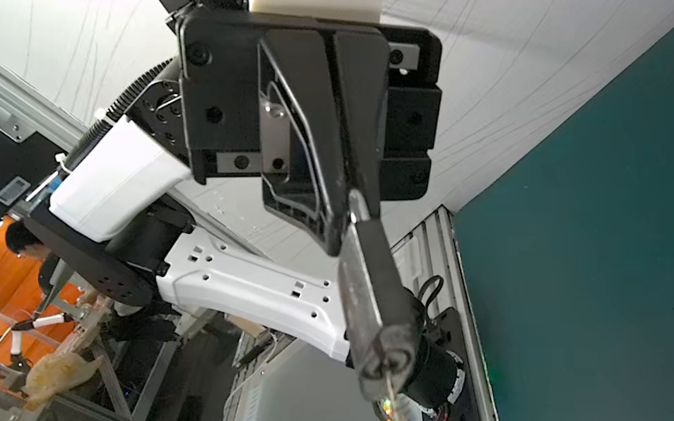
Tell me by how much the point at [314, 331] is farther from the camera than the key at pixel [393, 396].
Around 354 millimetres.
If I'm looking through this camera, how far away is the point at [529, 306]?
Around 508 millimetres.
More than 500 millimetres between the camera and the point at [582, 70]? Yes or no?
Yes.
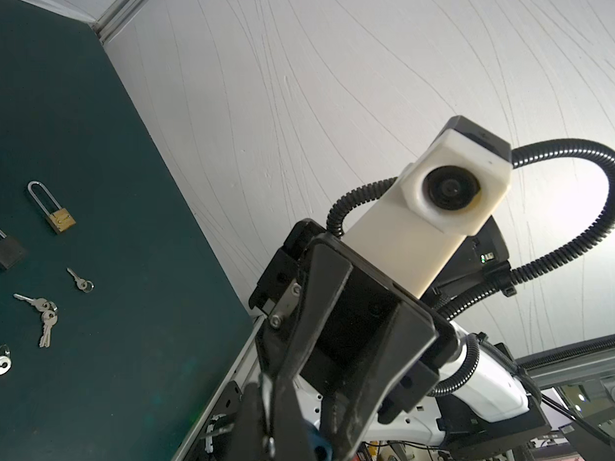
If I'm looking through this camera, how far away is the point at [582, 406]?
Around 701 millimetres.
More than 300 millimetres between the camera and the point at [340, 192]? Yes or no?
Yes.
